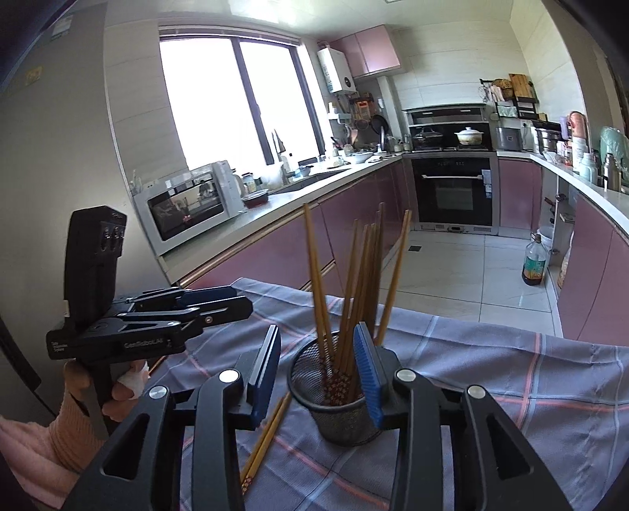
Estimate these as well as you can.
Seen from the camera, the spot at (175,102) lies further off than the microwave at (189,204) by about 20.6 cm.
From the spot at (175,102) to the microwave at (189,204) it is 88.9 cm.
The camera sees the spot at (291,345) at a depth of 36.0 cm.
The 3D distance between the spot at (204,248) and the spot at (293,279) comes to 42.4 cm.
